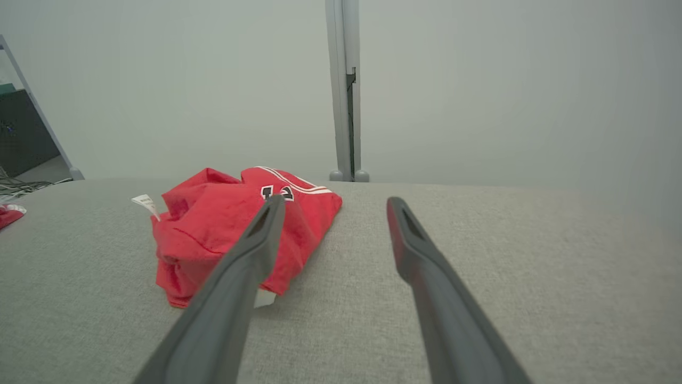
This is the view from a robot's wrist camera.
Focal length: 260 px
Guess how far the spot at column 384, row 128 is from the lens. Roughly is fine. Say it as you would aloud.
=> sixty-four centimetres
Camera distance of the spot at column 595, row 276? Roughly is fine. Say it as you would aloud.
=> twenty-two centimetres
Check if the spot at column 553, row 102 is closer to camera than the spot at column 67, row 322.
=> no
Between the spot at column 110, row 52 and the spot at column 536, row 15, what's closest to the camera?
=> the spot at column 536, row 15
